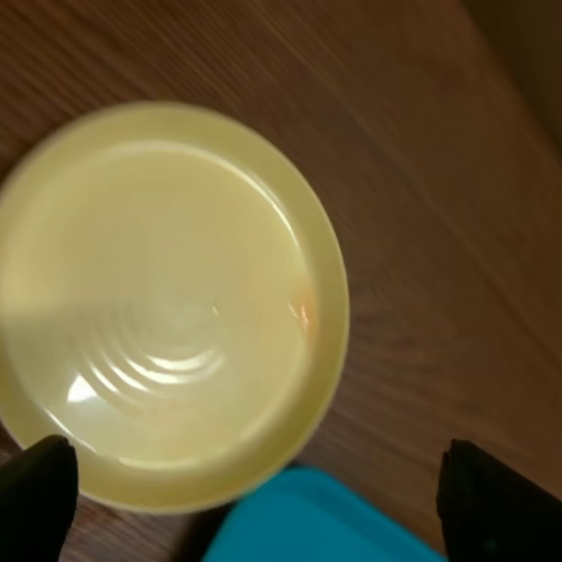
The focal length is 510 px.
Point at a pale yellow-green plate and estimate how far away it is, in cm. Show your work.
Location: (160, 302)
Edges: (5, 185), (315, 425)
Size in the image = √((315 − 5)² + (425 − 185)²) = 392 px
True size ≈ 18.6 cm
Depth = focal length × true size ÷ size in the image = 510 × 18.6 ÷ 392 = 24.2 cm
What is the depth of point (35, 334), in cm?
21.7
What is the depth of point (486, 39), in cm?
41.9
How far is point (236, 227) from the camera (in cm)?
26.9
